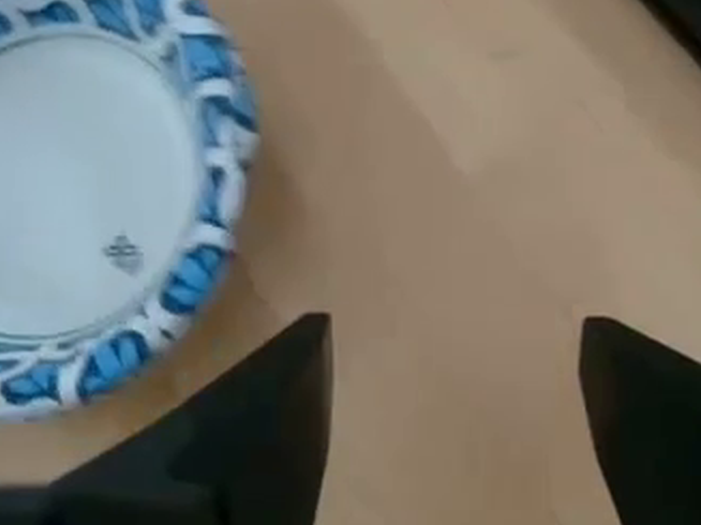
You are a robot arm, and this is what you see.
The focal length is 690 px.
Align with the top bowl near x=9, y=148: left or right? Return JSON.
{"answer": "left"}

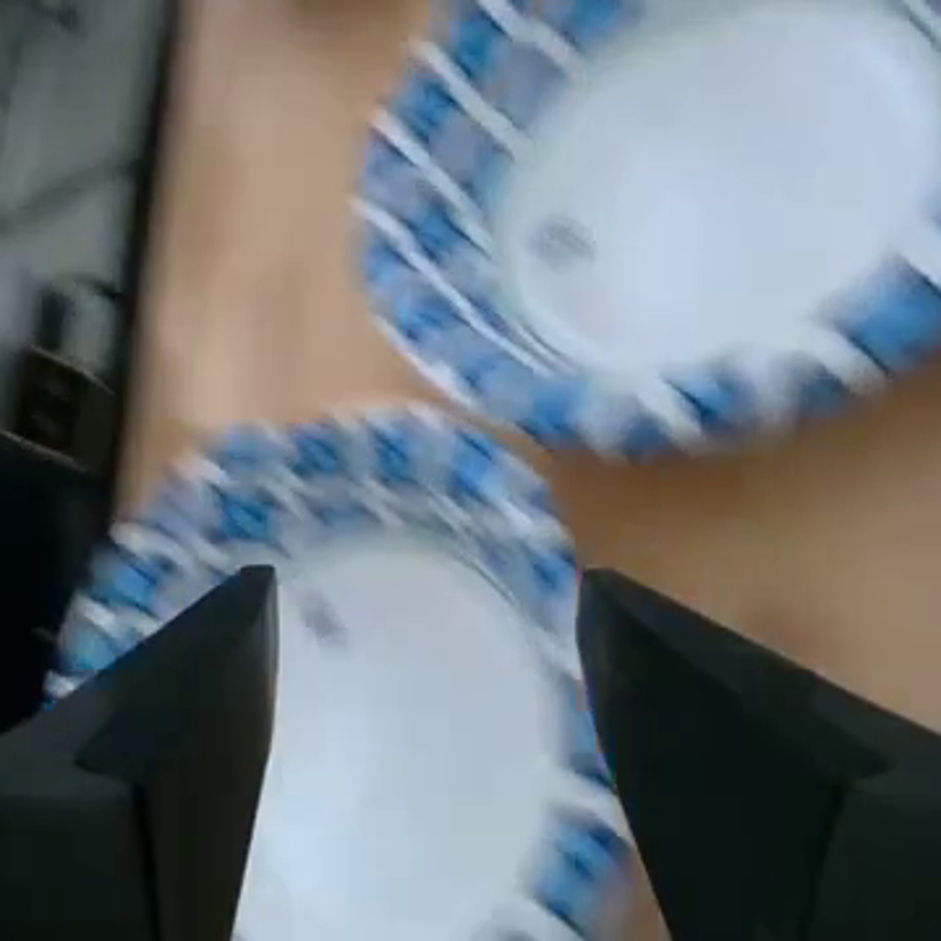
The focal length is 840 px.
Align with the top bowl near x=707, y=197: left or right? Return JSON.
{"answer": "right"}

